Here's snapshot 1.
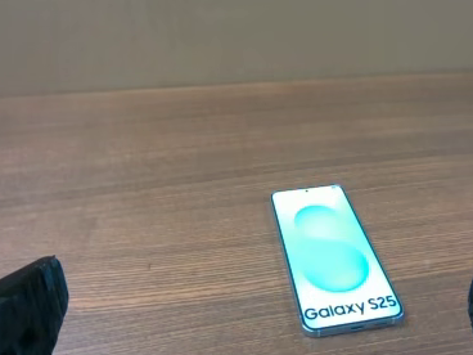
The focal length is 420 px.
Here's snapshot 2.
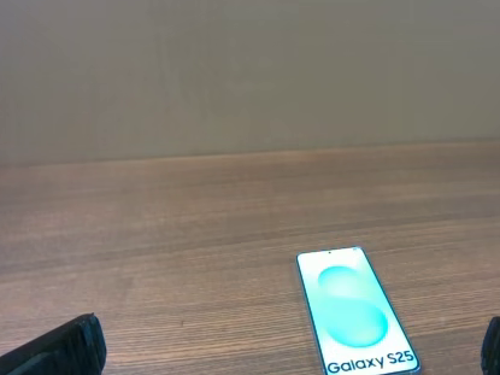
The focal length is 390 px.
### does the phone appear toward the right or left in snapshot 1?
Right.

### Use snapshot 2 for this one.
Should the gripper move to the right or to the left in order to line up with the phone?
Right.

